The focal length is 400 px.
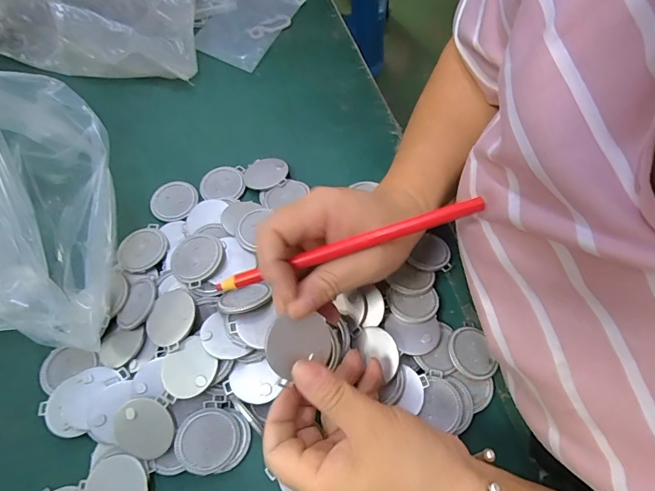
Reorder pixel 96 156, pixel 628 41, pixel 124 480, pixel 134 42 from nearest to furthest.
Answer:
pixel 628 41 < pixel 124 480 < pixel 96 156 < pixel 134 42

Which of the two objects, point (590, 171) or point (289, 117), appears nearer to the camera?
point (590, 171)

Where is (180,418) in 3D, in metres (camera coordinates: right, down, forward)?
(-0.099, 0.117, 0.277)

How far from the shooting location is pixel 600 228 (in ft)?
0.537

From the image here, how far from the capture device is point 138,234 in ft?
1.149

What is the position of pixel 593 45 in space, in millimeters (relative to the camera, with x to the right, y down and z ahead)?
(113, -85, 163)

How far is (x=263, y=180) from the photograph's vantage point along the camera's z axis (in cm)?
36.1

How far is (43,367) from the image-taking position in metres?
0.309

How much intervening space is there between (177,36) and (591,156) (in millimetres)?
415

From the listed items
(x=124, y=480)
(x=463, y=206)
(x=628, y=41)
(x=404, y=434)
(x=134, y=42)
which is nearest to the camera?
(x=628, y=41)

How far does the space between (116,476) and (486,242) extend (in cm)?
28.2

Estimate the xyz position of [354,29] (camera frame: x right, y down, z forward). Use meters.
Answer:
(0.082, -0.642, 1.185)

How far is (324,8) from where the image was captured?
45.9 centimetres

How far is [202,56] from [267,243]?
12.44 inches

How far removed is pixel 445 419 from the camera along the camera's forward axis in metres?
0.266

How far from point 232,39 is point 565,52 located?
1.220 feet

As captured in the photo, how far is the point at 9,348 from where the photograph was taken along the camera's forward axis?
0.315 metres

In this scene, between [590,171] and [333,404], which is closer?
[590,171]

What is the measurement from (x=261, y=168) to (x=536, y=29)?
24.7 cm

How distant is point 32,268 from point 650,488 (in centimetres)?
35.8

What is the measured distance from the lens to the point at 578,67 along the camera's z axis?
16.9 cm

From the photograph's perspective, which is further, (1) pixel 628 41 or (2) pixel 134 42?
(2) pixel 134 42

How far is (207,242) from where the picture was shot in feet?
1.022
